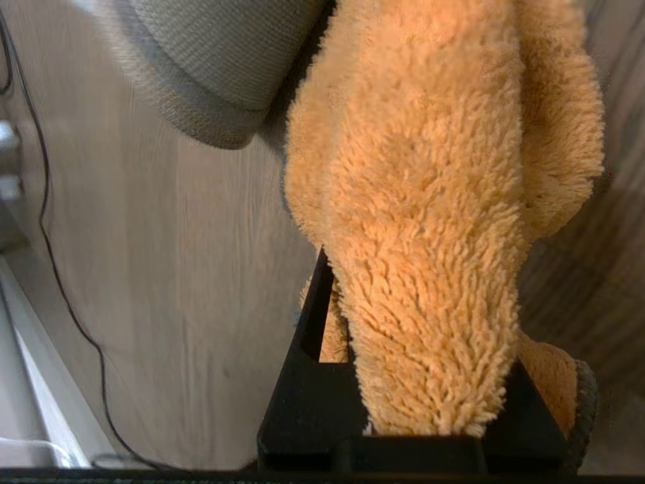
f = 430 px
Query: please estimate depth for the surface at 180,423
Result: About 60.1cm.
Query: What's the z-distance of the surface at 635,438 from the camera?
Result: About 18.0cm.
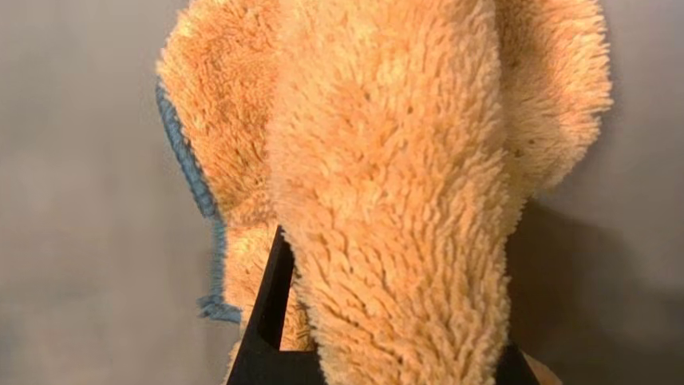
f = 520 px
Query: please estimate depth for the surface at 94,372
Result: About 17.0cm.
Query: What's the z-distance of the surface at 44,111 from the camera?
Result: About 16.6cm.
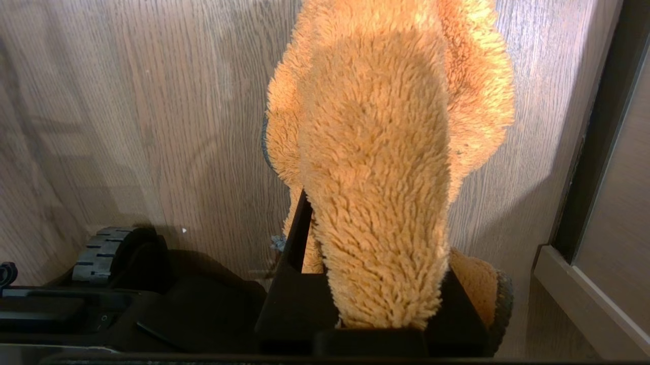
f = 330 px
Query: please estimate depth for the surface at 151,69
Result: About 43.2cm.
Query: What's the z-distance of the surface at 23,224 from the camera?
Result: About 55.5cm.
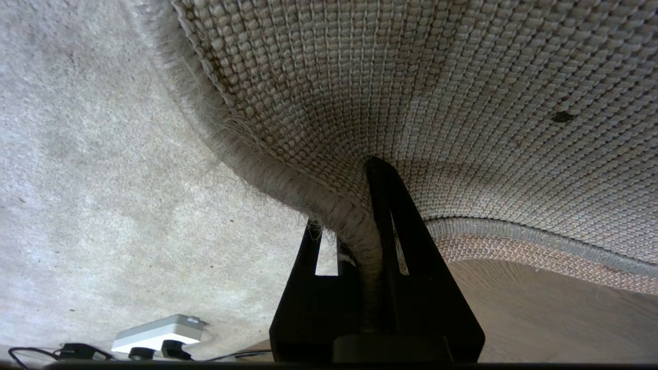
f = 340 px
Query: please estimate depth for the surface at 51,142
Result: About 22.9cm.
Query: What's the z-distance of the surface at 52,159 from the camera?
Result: About 24.2cm.
